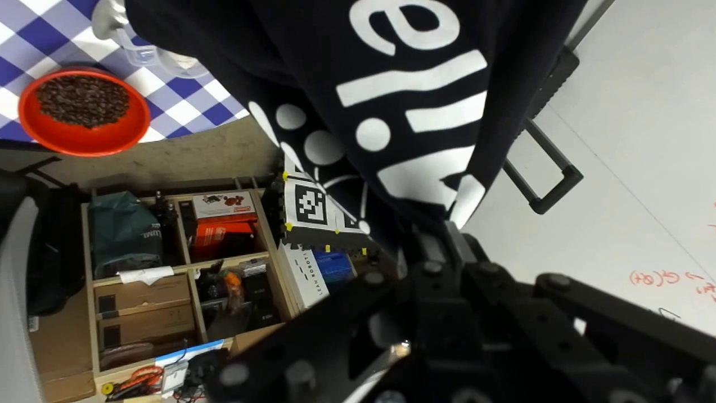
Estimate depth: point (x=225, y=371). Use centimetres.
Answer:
Approximately 8.5 centimetres.
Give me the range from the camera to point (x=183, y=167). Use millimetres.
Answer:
Approximately 1890 millimetres.
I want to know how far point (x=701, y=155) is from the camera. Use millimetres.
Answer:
Approximately 976 millimetres.
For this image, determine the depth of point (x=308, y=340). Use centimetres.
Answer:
Approximately 9.5 centimetres.
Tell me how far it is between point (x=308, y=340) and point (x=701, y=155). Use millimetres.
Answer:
Approximately 1214 millimetres.
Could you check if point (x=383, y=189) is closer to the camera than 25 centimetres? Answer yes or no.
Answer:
Yes.
